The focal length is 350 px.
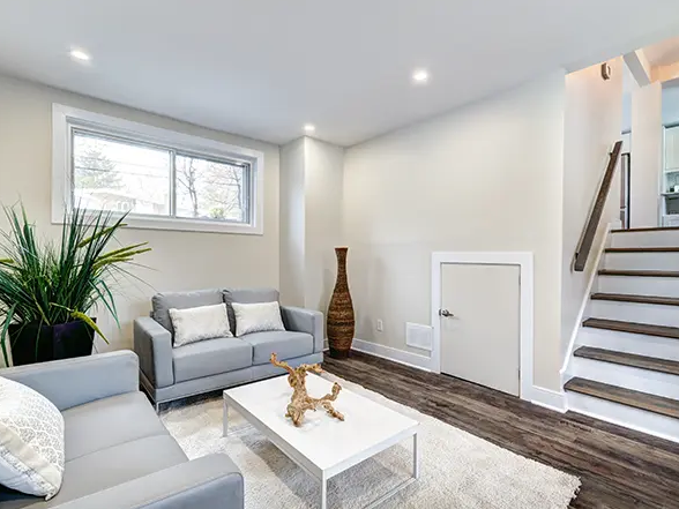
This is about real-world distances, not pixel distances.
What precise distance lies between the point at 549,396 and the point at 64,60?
449 centimetres

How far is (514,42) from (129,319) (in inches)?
156

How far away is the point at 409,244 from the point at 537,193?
1.36m

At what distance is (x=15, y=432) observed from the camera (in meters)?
1.07

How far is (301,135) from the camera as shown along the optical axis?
13.8ft

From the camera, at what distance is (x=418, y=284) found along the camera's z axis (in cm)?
377

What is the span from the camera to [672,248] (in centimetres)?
317

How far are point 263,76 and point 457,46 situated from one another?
149 centimetres

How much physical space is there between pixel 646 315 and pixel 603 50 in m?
2.13

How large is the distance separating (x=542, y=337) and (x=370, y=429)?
1.85m

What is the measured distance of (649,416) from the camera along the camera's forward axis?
236 centimetres

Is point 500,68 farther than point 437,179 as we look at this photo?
No

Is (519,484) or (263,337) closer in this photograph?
(519,484)

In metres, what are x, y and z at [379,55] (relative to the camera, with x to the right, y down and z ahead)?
(0.29, -1.43, 2.55)

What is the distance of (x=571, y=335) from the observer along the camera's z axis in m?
2.93

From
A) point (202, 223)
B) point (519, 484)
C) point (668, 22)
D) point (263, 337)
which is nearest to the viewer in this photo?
point (519, 484)

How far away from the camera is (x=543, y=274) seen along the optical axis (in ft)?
9.28

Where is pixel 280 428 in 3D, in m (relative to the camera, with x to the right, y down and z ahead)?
(-0.30, 0.88, 1.76)

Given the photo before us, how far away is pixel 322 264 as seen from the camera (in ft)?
14.4

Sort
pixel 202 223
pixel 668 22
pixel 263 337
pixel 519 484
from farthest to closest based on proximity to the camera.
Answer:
pixel 202 223 > pixel 263 337 > pixel 668 22 > pixel 519 484

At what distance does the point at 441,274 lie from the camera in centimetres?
353

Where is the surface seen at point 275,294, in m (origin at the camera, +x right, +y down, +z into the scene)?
(-0.71, 0.45, 3.88)

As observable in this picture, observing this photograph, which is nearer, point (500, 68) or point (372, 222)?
point (500, 68)
